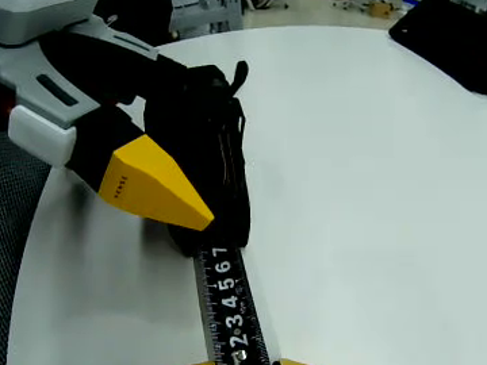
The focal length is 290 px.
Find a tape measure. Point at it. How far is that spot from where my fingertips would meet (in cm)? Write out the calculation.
Where the fingertips would meet: at (255, 350), depth ≈ 12.5 cm
Tape measure: at (234, 335), depth ≈ 11.2 cm
Ahead = object depth − fingertip depth = 11.2 − 12.5 = -1.3 cm
Right of the fingertips ≈ -0.9 cm
Down from the fingertips ≈ -1.4 cm
Total distance = √(ahead² + right² + down²) = √((-1.3)² + (-0.9)² + (-1.4)²) = 2.1 cm
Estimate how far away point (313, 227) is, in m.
0.172
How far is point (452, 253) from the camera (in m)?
0.153
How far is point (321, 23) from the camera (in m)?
2.419
